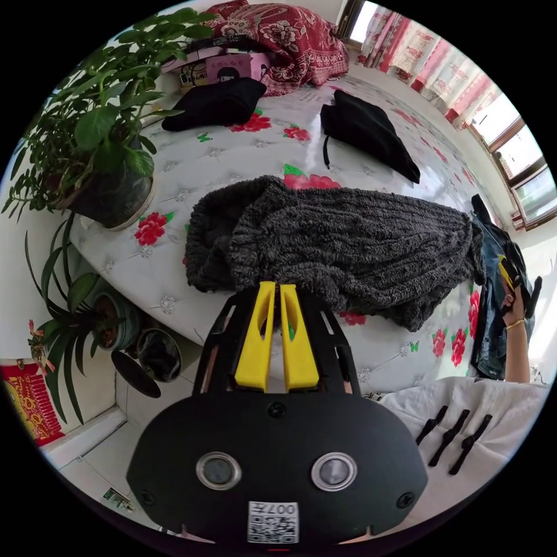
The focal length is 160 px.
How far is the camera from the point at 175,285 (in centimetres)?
24.6

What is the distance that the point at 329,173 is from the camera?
0.327 m

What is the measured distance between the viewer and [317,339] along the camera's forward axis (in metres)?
0.078

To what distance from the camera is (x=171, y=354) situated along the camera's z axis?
2.163ft

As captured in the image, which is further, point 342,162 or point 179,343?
point 179,343

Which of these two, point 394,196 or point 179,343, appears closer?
point 394,196

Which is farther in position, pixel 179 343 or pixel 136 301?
pixel 179 343

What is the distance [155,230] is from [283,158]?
324mm

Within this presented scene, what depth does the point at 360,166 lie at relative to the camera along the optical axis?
0.350 metres

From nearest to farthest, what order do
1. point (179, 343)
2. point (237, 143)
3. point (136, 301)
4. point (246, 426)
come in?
1. point (246, 426)
2. point (136, 301)
3. point (237, 143)
4. point (179, 343)

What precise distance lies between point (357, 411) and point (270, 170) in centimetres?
39.5

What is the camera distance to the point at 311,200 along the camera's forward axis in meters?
0.267

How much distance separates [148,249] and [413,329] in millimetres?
536

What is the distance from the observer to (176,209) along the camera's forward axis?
0.887 feet

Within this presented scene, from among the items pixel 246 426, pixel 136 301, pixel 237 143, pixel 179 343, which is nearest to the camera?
pixel 246 426

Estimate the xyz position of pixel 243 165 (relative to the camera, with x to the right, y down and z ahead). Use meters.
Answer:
(-0.080, -0.261, 0.301)

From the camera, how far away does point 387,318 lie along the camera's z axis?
29.0cm

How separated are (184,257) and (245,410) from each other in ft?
0.893

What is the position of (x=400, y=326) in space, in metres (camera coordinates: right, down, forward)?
(0.271, 0.096, 0.298)

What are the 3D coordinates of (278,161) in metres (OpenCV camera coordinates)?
(-0.002, -0.279, 0.314)

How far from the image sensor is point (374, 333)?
28.7 centimetres

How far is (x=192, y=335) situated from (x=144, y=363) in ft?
2.476

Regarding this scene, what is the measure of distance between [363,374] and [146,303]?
0.440m
